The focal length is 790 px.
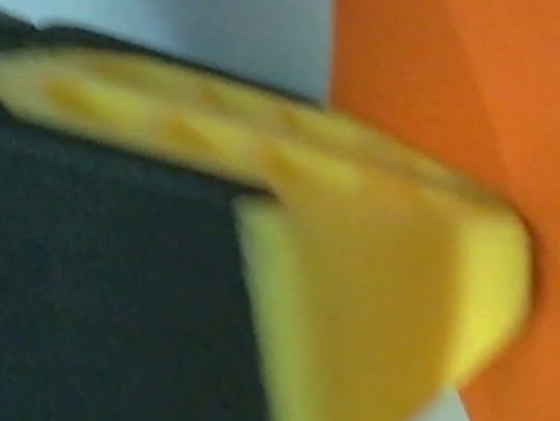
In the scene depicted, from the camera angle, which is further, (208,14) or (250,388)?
(208,14)

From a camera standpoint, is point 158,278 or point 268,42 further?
point 268,42

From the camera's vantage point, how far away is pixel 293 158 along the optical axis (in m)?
0.090

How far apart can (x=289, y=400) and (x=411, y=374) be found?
0.016 meters

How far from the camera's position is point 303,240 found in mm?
73

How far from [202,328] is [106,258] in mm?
11

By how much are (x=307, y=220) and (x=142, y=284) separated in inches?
0.65

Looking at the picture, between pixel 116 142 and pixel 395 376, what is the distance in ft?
0.123

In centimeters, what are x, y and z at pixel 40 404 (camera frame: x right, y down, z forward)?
(-2.4, 2.0, 8.2)

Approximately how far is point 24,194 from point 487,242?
4.9 cm

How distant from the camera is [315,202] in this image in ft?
0.251

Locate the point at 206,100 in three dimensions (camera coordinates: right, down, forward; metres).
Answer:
(-0.009, -0.014, 0.104)

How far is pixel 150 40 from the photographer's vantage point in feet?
0.533

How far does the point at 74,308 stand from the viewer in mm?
77

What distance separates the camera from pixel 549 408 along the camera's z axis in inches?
3.82

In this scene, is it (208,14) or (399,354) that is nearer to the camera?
(399,354)

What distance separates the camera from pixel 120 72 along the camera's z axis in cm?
10.4

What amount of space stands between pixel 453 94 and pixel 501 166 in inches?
0.45

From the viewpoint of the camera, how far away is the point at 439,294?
8.5cm

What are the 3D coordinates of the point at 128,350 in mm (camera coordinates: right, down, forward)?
(-15, 14, 78)

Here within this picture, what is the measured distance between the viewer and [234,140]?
8.9cm
